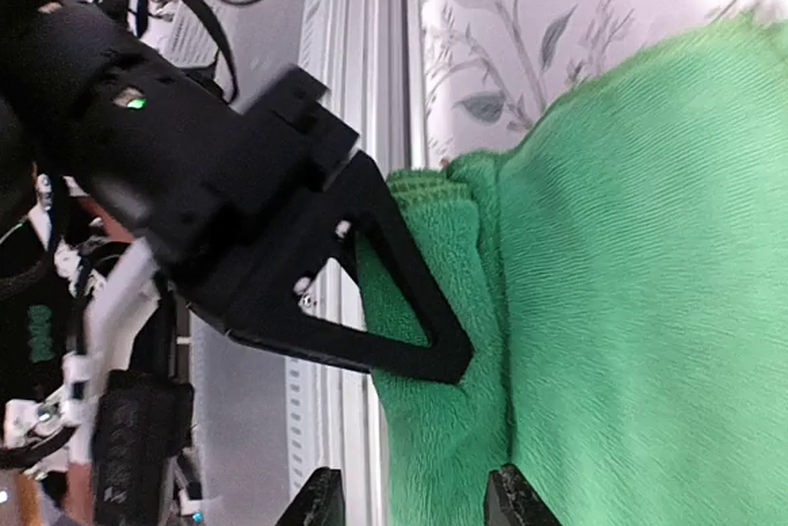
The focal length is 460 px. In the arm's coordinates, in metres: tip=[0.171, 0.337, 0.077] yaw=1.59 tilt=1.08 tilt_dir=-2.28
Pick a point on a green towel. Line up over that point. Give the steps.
Green towel: pixel (637, 265)
Going straight down, the gripper lands at: (593, 429)
Error right in the image ≈ 0.018 m
Error up in the image ≈ 0.052 m
Image right, in the arm's axes = (cos(yaw), sin(yaw)) = (cos(1.59), sin(1.59)) = (-0.019, 1.000)
Image up, in the arm's axes = (-sin(yaw), cos(yaw)) = (-1.000, -0.019)
Move = error right × image right + error up × image up = 0.018 × (-0.019, 1.000) + 0.052 × (-1.000, -0.019) = (-0.052, 0.017) m
Target = tip + move = (0.171, 0.337) + (-0.052, 0.017) = (0.119, 0.354) m
Length of the move = √((-0.052)² + 0.017²) = 0.055 m
Lined up to begin with (within 0.02 m)? 0.055 ≥ 0.02, so no
